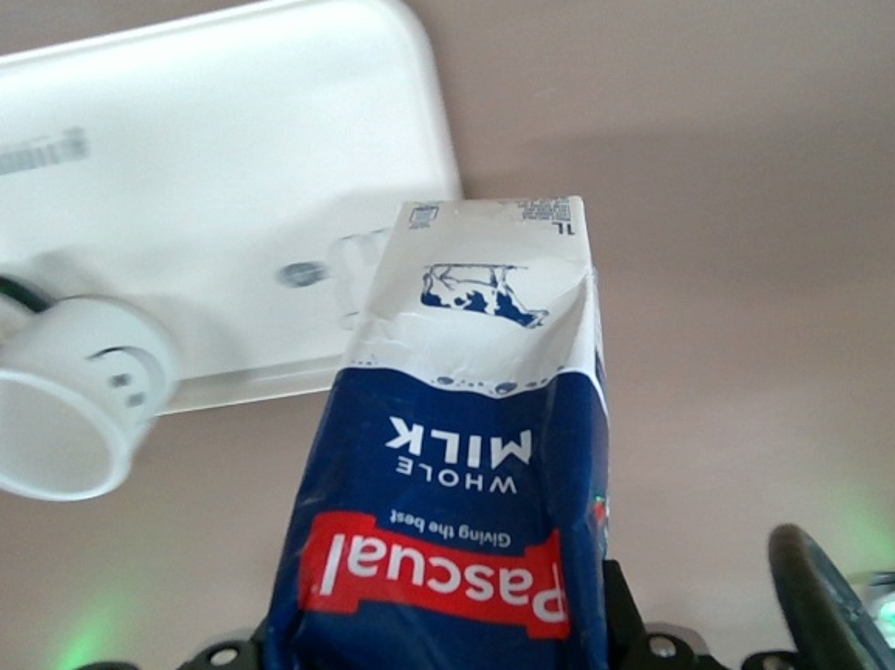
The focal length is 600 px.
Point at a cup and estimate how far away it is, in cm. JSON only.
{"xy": [87, 372], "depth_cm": 31.9}
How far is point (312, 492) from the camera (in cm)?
12.9
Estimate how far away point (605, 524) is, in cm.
13.7
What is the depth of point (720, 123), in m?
0.315
